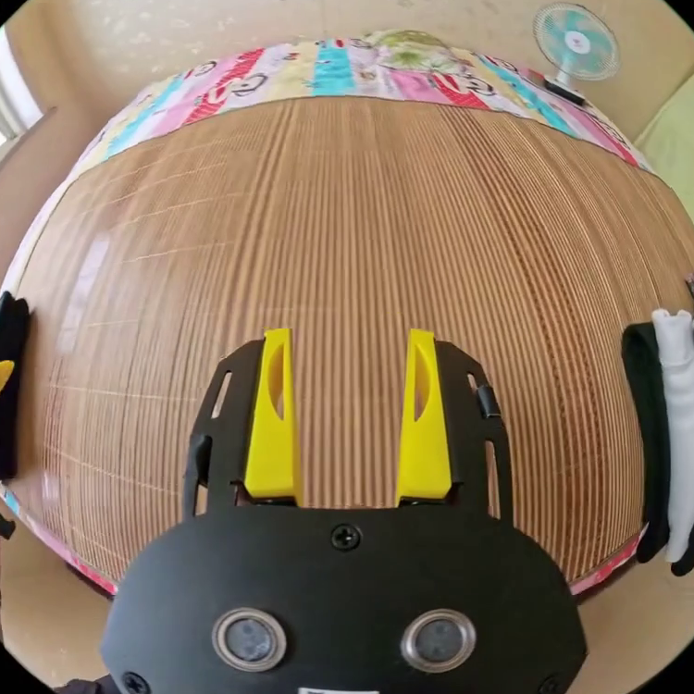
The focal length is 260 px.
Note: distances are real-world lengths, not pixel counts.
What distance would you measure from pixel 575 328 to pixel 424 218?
0.665 ft

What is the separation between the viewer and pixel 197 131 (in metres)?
0.353

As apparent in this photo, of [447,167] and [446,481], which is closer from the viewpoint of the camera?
[446,481]

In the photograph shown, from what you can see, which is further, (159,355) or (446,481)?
(159,355)

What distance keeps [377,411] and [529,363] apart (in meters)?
0.146

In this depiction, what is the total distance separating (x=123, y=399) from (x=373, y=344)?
0.262 meters

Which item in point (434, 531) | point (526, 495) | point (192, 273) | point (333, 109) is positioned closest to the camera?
point (434, 531)

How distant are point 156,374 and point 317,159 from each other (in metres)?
0.325

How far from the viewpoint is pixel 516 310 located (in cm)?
21.8

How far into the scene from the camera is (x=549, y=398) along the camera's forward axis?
0.630ft

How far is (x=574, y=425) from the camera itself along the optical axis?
0.597ft

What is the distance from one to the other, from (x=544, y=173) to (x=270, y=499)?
514mm

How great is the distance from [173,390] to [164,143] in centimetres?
52.6

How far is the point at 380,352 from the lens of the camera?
0.214 metres

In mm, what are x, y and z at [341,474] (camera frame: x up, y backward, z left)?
(-98, -187, 4)

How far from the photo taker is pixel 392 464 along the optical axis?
0.187 m

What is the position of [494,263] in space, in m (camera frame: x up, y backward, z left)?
(0.085, -0.234, -0.152)

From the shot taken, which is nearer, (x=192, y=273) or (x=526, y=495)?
(x=526, y=495)

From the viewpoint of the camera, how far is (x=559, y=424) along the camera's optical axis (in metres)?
0.184

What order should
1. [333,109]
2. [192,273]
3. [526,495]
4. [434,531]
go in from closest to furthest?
[434,531]
[526,495]
[192,273]
[333,109]

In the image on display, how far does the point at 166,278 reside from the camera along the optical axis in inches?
9.75

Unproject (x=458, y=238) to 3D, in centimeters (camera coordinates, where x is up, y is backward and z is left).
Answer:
(11.5, -24.7, -11.9)

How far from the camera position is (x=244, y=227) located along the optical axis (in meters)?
0.261
